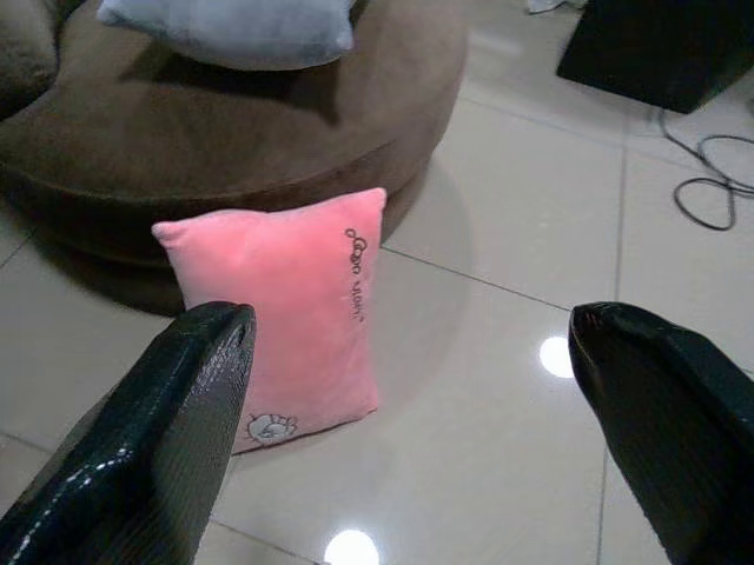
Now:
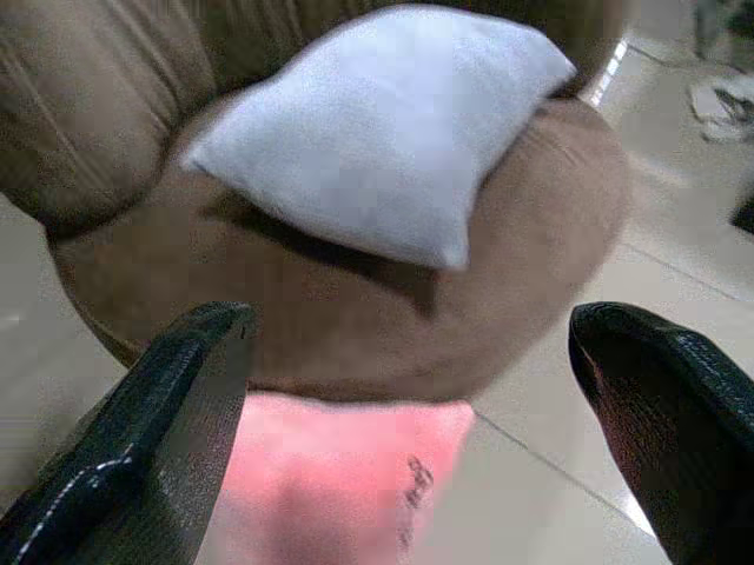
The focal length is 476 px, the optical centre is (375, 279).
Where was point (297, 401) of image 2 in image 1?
[248, 211]
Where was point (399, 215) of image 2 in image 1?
[298, 19]
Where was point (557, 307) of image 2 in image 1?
[431, 119]
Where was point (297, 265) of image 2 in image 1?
[220, 101]
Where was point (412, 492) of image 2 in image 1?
[353, 255]
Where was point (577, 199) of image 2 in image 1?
[429, 31]
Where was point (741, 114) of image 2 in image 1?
out of view
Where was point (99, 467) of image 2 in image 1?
on the gripper
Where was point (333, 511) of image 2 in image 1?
[298, 281]
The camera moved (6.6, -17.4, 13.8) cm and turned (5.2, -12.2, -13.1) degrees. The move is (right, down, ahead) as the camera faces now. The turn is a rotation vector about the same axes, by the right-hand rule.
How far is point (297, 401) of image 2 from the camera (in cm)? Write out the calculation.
Same point in image 1: (248, 211)
Lens distortion: small
Without the rotation = (248, 211) rotated by (-5.2, 12.2, 13.1) degrees = (365, 241)
Shift in y = 241 - 401 = -160 px
Pixels from centre = 241 - 279 = -38 px
Depth = (focal length * move down - pixels from centre * move ahead) / shift = (476 * (-17.4) - (-38) * 13.8) / (-160) = (-8282.4 - (-524.4)) / (-160) = -7758 / (-160) = 48.5 cm
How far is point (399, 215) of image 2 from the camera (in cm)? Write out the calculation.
Same point in image 1: (298, 19)
Lens distortion: small
Without the rotation = (298, 19) rotated by (-5.2, 12.2, 13.1) degrees = (454, 73)
Shift in y = 73 - 215 = -142 px
Pixels from centre = 73 - 279 = -206 px
Depth = (focal length * move down - pixels from centre * move ahead) / shift = (476 * (-17.4) - (-206) * 13.8) / (-142) = (-8282.4 - (-2842.8)) / (-142) = -5439.6 / (-142) = 38.3 cm
